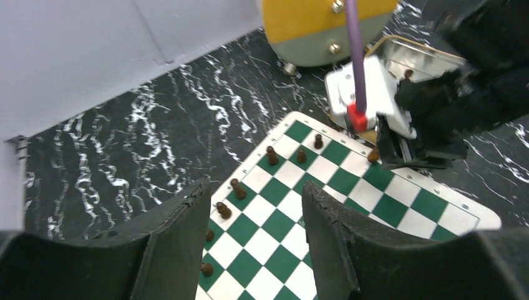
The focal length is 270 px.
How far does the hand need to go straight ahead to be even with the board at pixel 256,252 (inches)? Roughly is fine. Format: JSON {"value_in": 2}
